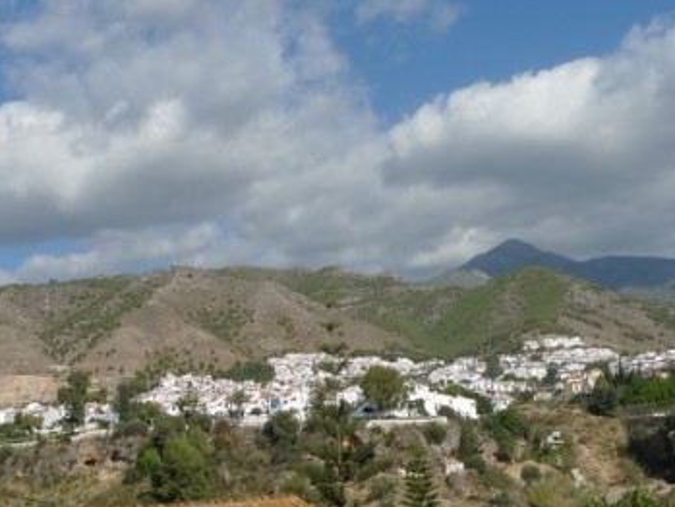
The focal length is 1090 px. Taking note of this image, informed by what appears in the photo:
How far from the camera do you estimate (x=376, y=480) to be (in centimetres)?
5706

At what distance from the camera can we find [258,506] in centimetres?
1910

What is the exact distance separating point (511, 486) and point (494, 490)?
2.10 metres

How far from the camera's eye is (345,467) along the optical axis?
34.6 m

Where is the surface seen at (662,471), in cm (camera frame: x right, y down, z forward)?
(2248, 1529, 7708)

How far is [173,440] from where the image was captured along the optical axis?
67213 millimetres

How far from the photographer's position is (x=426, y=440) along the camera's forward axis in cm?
7023

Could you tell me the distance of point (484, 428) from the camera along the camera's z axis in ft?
247

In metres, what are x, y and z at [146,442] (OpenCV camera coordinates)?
(-13.08, 12.92, 72.70)

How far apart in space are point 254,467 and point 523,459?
18.9 metres

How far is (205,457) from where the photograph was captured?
211 feet

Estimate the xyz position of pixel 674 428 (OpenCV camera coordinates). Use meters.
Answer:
(23.66, 12.55, 78.74)

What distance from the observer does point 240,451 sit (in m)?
69.3

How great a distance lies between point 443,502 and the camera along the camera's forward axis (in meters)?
57.4
